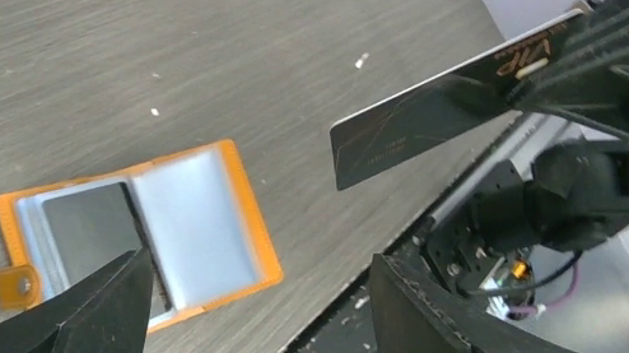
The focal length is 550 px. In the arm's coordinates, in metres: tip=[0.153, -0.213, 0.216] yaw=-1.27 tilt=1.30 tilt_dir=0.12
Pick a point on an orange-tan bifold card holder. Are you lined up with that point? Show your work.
Orange-tan bifold card holder: at (172, 205)
Spot straight below the gripper: (60, 338)
Error right in the image: about 0.054 m
Error up in the image: about 0.084 m
Image right, in the arm's axes = (cos(yaw), sin(yaw)) = (cos(-1.27), sin(-1.27)) = (0.296, -0.955)
Image up, in the arm's axes = (-sin(yaw), cos(yaw)) = (0.955, 0.296)
Move = error right * image right + error up * image up = 0.054 * (0.296, -0.955) + 0.084 * (0.955, 0.296) = (0.096, -0.027) m
Target = tip + move = (0.153, -0.213) + (0.096, -0.027) = (0.249, -0.240) m
Length of the move = sqrt(0.096^2 + (-0.027)^2) = 0.100 m
Lined up (within 0.02 m)? 0.100 >= 0.02, so no
